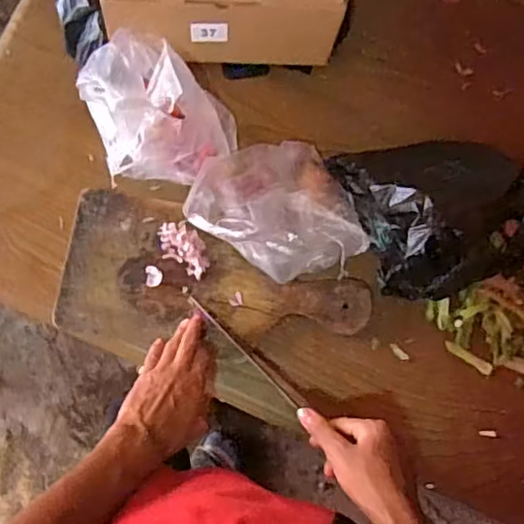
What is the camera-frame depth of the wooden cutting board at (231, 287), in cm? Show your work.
Opposite edges: (68, 247), (368, 323)
Physical size across the view ≈ 35.2 cm
Apparent size = √((368 − 68)² + (323 − 247)²) = 309 px
Focal length ≈ 610 px
Distance = focal length × physical size / apparent size = 610 × 35.2 / 309 = 69.5 cm
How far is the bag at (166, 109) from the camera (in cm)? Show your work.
Opposite edges: (92, 53), (196, 177)
Physical size across the view ≈ 17.3 cm
Apparent size = √((196 − 92)² + (177 − 53)²) = 162 px
Distance = focal length × physical size / apparent size = 610 × 17.3 / 162 = 65.1 cm
